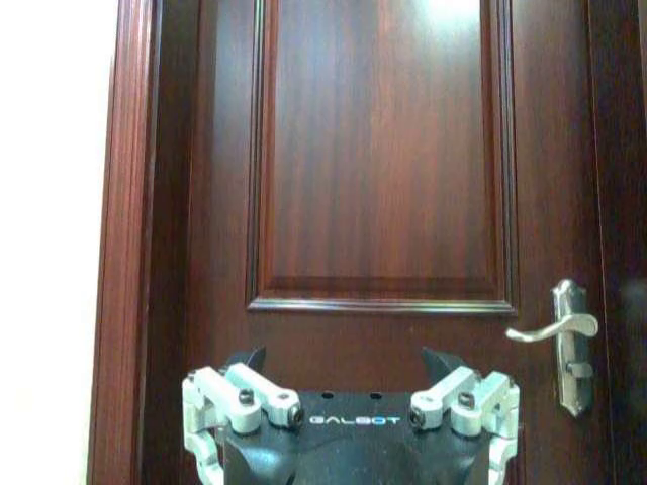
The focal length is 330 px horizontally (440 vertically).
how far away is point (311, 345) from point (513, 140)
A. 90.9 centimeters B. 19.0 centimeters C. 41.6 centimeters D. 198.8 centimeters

C

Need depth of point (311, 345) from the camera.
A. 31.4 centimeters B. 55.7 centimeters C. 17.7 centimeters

B

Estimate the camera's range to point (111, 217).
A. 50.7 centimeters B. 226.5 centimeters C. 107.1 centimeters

A

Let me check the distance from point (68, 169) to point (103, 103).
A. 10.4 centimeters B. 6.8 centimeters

A

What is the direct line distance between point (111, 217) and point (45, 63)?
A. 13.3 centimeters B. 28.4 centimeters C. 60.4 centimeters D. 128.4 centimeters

B

